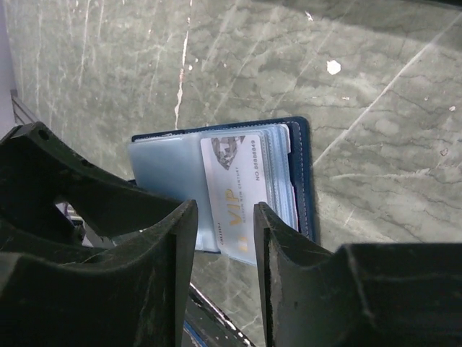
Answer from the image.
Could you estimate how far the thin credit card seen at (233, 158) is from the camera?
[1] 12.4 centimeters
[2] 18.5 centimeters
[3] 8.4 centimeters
[2] 18.5 centimeters
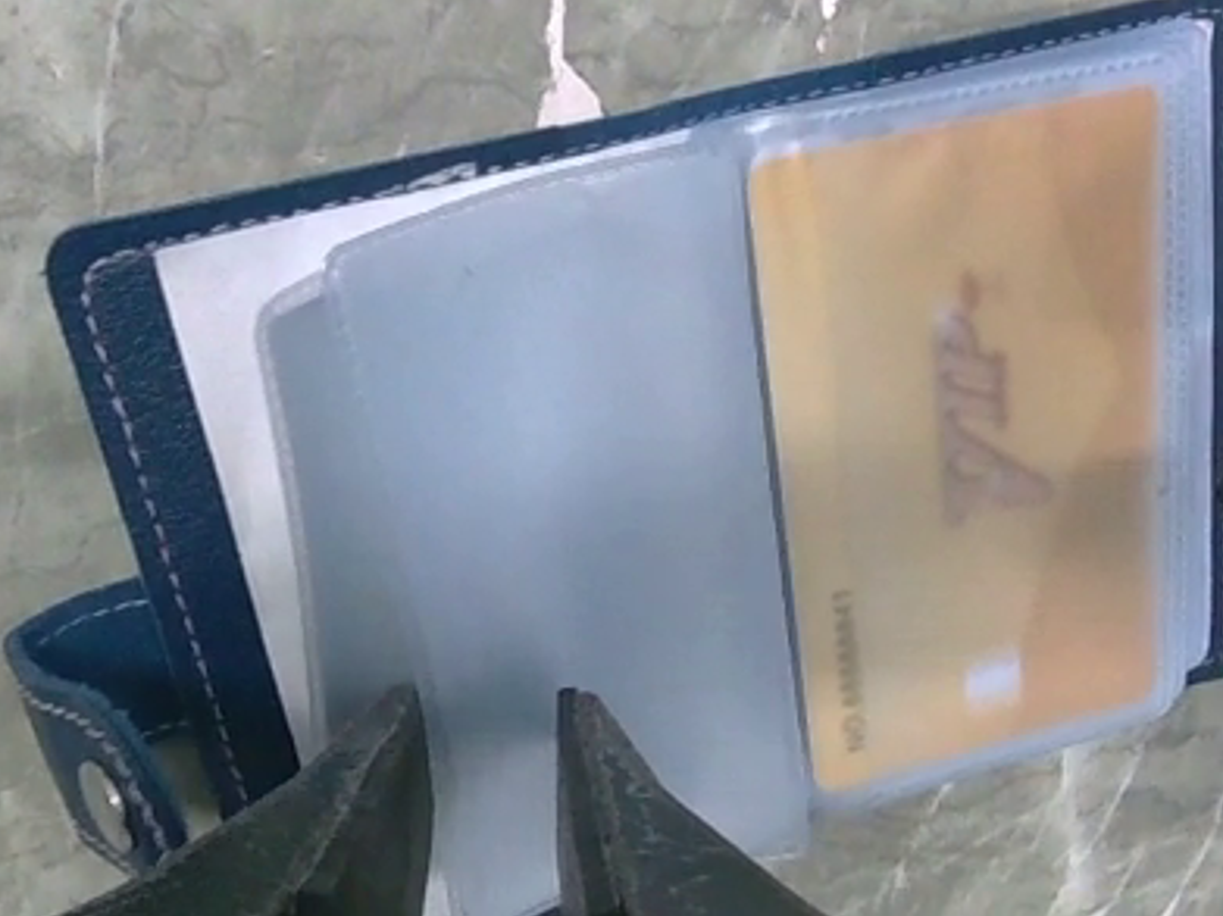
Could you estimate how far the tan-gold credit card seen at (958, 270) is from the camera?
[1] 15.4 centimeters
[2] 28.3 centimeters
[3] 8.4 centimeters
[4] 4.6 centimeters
[1] 15.4 centimeters
